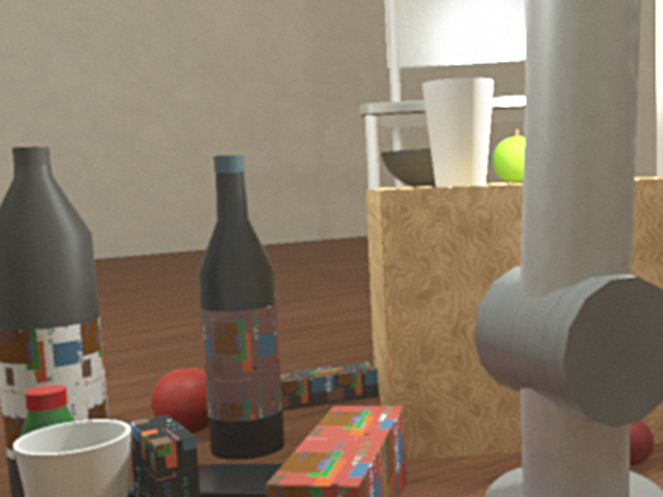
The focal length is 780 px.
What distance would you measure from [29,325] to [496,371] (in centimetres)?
39.8

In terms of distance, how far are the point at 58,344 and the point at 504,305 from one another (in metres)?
0.39

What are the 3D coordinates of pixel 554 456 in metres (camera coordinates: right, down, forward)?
(0.154, 0.145, 0.522)

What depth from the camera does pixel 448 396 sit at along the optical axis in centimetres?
74.1

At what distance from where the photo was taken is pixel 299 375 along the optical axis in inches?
38.04

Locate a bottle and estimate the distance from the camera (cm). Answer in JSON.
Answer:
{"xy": [43, 300], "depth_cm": 69.0}

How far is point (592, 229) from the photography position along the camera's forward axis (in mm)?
504

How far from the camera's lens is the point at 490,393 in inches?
29.13

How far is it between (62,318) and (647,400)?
0.48 metres

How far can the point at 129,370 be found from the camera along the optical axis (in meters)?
1.22

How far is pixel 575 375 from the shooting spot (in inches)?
18.96

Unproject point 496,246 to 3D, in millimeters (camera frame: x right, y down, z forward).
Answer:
(158, -2, 729)

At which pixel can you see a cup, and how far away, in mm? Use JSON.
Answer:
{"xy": [458, 129], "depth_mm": 764}

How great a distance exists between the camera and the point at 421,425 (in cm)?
74.3

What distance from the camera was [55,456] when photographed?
0.54 meters
